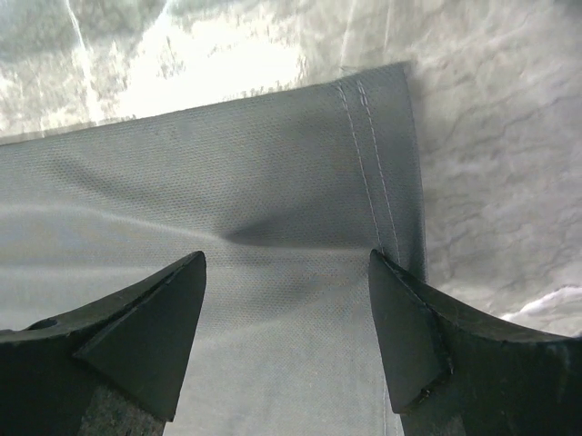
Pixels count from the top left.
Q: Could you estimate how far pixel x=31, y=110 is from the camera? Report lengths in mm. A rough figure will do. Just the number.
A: 160
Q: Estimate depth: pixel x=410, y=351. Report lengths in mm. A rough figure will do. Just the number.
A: 92
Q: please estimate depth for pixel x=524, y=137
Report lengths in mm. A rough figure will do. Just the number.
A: 119
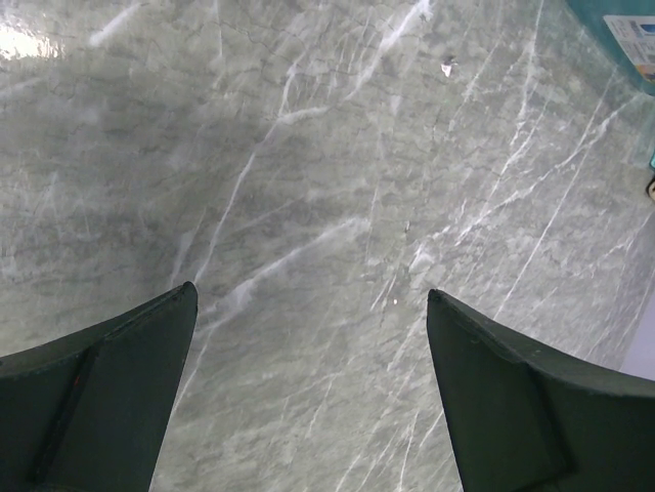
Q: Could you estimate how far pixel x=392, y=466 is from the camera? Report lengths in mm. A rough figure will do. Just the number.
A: 360
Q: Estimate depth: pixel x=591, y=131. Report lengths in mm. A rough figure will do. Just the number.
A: 372
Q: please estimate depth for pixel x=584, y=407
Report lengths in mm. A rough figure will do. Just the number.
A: 58
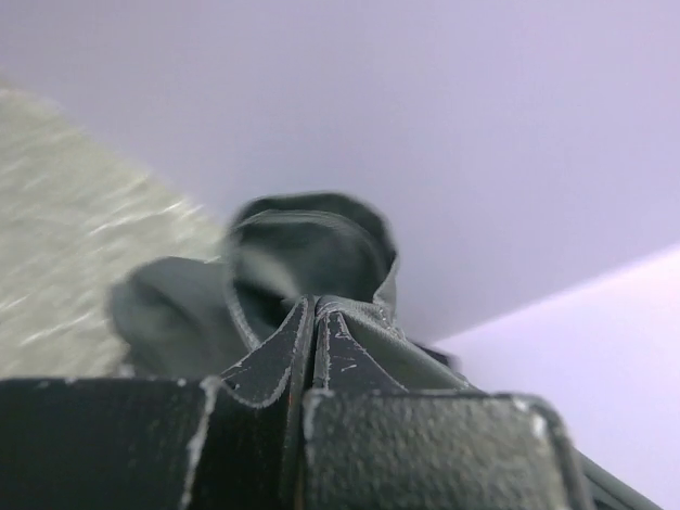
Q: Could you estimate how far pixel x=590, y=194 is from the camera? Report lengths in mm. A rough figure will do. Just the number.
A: 713
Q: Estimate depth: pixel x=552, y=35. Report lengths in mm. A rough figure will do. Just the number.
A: 526
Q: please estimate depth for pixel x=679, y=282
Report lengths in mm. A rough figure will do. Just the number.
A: 791
